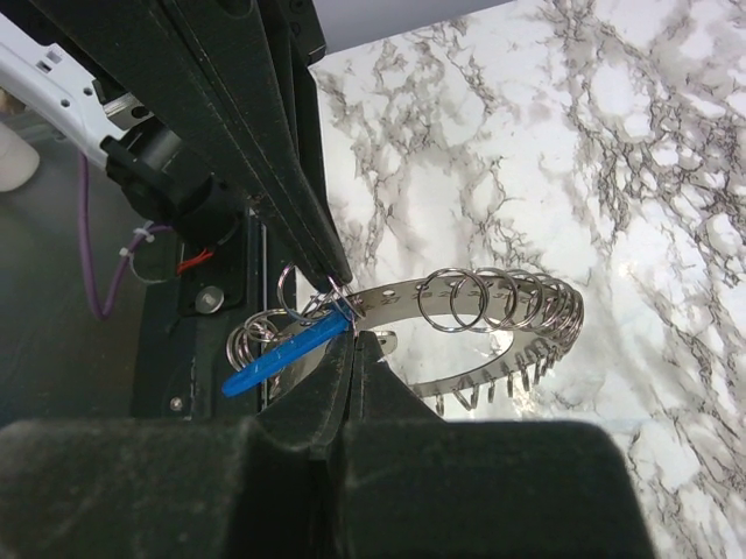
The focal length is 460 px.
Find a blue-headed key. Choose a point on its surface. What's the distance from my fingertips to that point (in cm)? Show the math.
Where the fingertips would meet: pixel (357, 342), depth ≈ 14.9 cm
Blue-headed key: pixel (332, 325), depth ≈ 14.7 cm
Ahead = object depth - fingertip depth = 14.7 - 14.9 = -0.2 cm
Right of the fingertips ≈ -0.8 cm
Down from the fingertips ≈ -0.6 cm
Straight-line distance = sqrt(ahead^2 + right^2 + down^2) = sqrt((-0.2)^2 + (-0.8)^2 + (-0.6)^2) = 1.0 cm
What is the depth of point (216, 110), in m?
0.109
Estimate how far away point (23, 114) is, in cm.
66.9
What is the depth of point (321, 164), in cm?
15.3
